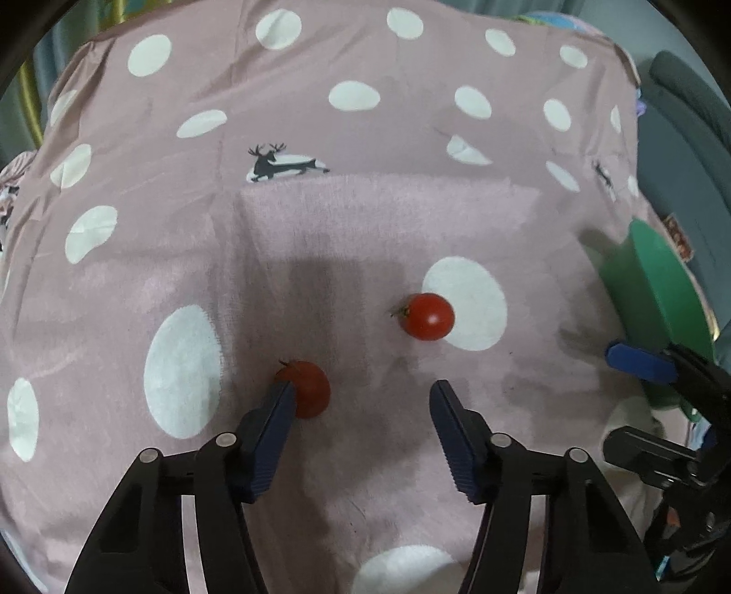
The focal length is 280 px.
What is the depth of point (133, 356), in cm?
12.9
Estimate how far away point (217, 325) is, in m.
0.122
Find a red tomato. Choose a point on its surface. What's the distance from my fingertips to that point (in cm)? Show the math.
Where the fingertips would meet: at (362, 385), depth ≈ 13.1 cm
Red tomato: at (310, 382), depth ≈ 12.8 cm
Ahead = object depth − fingertip depth = 12.8 − 13.1 = -0.3 cm
Right of the fingertips ≈ -2.4 cm
Down from the fingertips ≈ -0.2 cm
Total distance = √(ahead² + right² + down²) = √((-0.3)² + (-2.4)² + (-0.2)²) = 2.4 cm
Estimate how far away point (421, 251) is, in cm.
19.4
